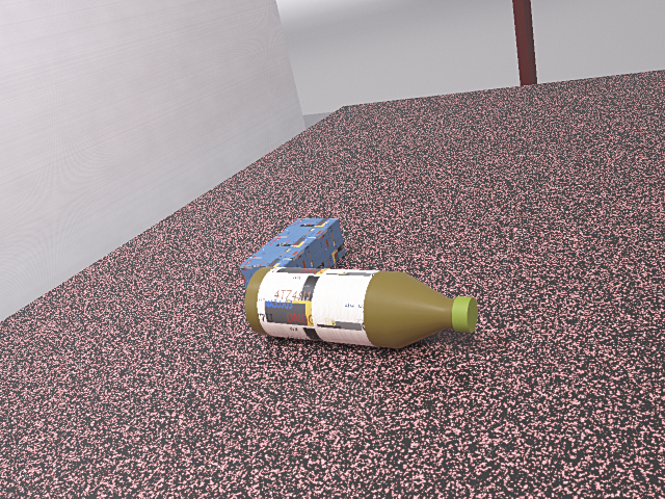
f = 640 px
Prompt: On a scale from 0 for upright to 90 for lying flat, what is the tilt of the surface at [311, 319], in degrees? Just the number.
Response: 8

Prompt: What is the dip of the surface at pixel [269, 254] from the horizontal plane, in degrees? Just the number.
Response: 0

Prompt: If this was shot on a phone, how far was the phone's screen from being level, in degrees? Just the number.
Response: 67

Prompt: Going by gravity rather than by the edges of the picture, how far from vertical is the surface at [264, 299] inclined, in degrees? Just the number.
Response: 34

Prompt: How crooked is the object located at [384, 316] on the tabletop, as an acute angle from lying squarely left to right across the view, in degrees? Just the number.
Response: 28

